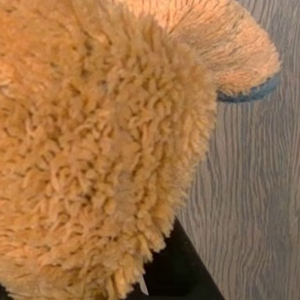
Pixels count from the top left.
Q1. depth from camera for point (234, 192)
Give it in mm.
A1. Roughly 544 millimetres.

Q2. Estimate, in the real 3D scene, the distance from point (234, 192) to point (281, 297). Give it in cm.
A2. Roughly 15.0 centimetres.

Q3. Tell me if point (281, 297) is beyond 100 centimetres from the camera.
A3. No.

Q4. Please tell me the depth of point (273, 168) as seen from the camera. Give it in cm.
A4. Roughly 54.4 centimetres.

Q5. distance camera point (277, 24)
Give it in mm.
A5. Roughly 485 millimetres.

